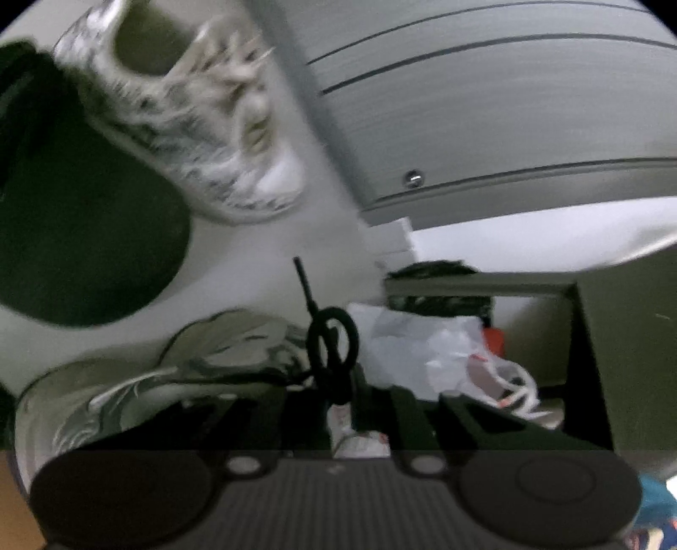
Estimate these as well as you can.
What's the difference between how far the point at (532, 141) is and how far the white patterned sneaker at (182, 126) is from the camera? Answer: approximately 7.8 inches
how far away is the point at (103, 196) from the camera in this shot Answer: approximately 4.5 inches
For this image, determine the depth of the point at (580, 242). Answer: approximately 16.4 inches
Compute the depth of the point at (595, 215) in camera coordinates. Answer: approximately 14.7 inches
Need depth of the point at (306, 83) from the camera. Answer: approximately 14.9 inches
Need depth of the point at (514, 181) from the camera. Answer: approximately 15.4 inches
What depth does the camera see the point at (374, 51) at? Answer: approximately 13.1 inches
